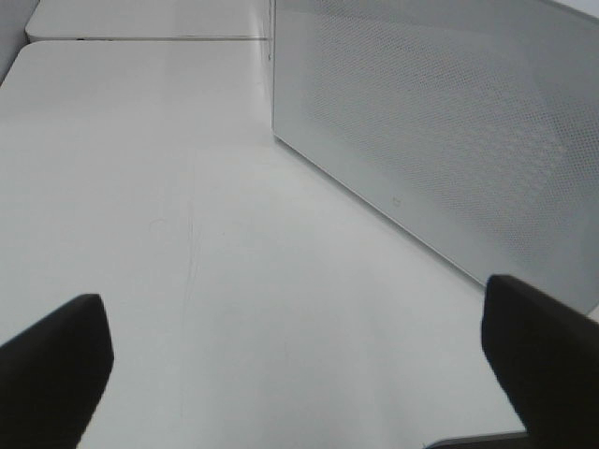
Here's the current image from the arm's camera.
3D dist the spot at pixel (x=40, y=290) to the spot at pixel (x=519, y=151) ... 40 cm
measured depth of the spot at pixel (x=466, y=149) ... 35 cm
Euclidean the spot at pixel (x=575, y=161)–the spot at pixel (x=36, y=310) ... 42 cm
the spot at pixel (x=575, y=161) distance from viewpoint ... 29 cm
the spot at pixel (x=276, y=235) distance to camera ... 45 cm
the spot at pixel (x=40, y=290) distance to camera ... 40 cm
distance from camera to the spot at pixel (x=36, y=310) ... 39 cm
